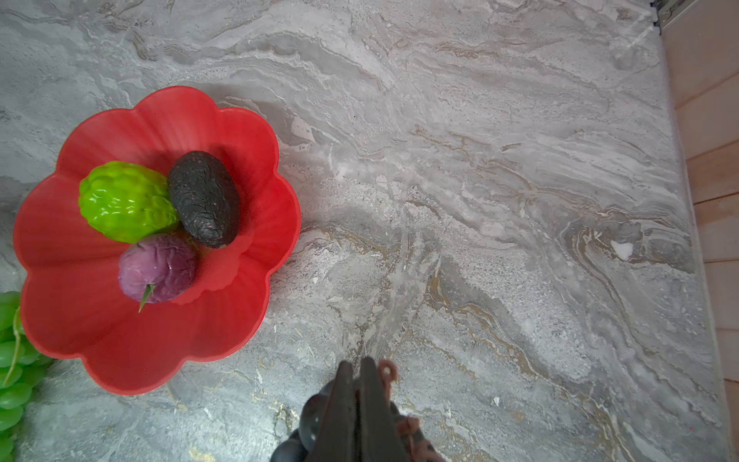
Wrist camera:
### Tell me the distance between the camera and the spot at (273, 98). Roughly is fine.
The camera is 31 cm from the spot at (273, 98).

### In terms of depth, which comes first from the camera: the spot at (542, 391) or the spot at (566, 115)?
The spot at (542, 391) is closest.

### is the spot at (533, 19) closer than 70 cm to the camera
yes

